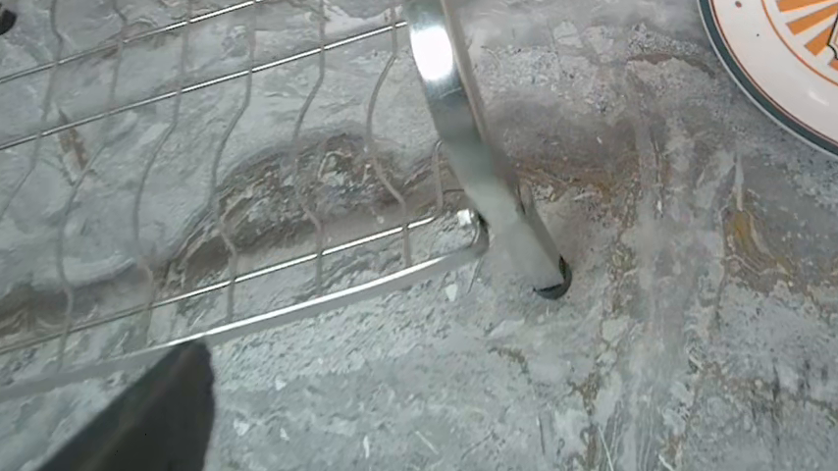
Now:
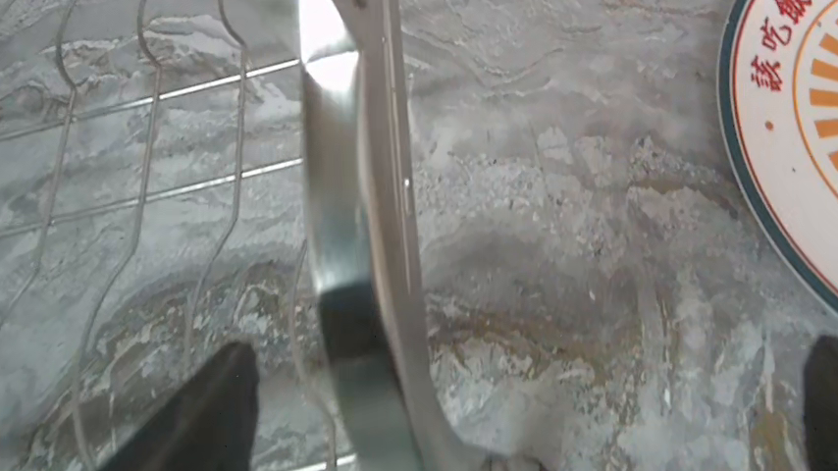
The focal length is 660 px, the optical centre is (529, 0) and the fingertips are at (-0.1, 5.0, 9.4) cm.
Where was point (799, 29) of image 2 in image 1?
out of view
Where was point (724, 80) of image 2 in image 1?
out of view
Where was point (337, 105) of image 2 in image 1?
out of view
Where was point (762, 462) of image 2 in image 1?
[734, 245]
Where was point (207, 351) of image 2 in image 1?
[298, 200]
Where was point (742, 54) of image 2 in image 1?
out of view
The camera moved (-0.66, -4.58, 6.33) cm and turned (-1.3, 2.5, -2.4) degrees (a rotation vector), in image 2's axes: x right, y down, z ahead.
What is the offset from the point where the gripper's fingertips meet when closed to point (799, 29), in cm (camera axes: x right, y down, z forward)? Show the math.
In image 1: out of view, so can't triangulate
Estimated depth ~ 27.1 cm
Right of the camera = (x - centre x) * depth / focal length = (799 - 529) * 27.1 / 660 = 11.1 cm
Down from the camera = (y - centre y) * depth / focal length = (29 - 0) * 27.1 / 660 = 1.2 cm
Offset = (right, down, depth) - fingertips = (11.1, 1.2, 27.1) - (-0.1, 5.0, 9.4) = (11.2, -3.8, 17.7) cm
Between the fingers? no
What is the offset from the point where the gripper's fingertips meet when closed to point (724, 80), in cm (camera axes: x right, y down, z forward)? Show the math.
In image 1: out of view, so can't triangulate
Estimated depth ~ 25.0 cm
Right of the camera = (x - centre x) * depth / focal length = (724 - 529) * 25.0 / 660 = 7.4 cm
Down from the camera = (y - centre y) * depth / focal length = (80 - 0) * 25.0 / 660 = 3.0 cm
Offset = (right, down, depth) - fingertips = (7.4, 3.0, 25.0) - (-0.1, 5.0, 9.4) = (7.5, -2.0, 15.6) cm
Between the fingers? no
